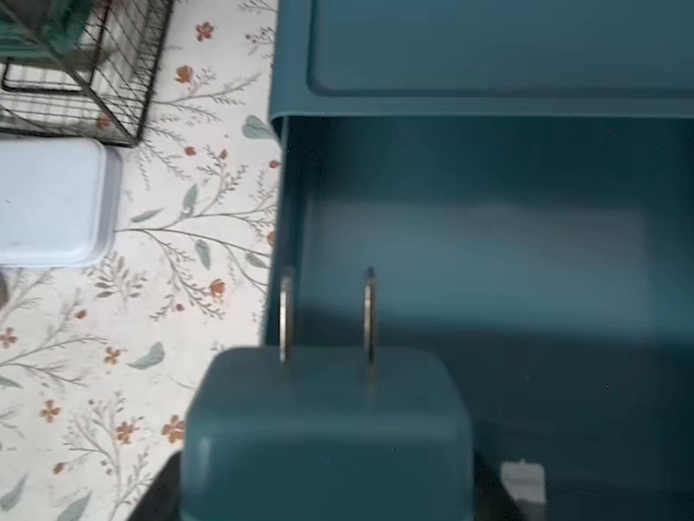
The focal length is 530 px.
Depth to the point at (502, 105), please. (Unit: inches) 6.7 in
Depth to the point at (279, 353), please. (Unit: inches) 3.8 in
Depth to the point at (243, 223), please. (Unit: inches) 15.7 in
